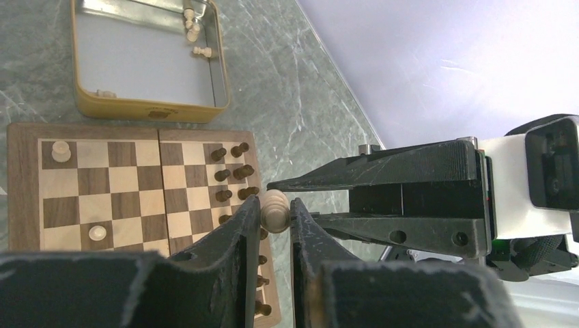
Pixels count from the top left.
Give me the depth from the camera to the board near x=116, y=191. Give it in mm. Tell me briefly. About 339 millimeters from the camera.
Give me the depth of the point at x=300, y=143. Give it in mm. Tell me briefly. About 559 millimeters from the camera.
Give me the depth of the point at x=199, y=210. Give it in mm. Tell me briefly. About 392 millimeters from the camera.
